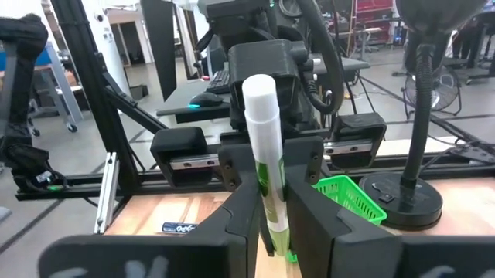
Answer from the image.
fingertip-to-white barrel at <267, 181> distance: 14 mm
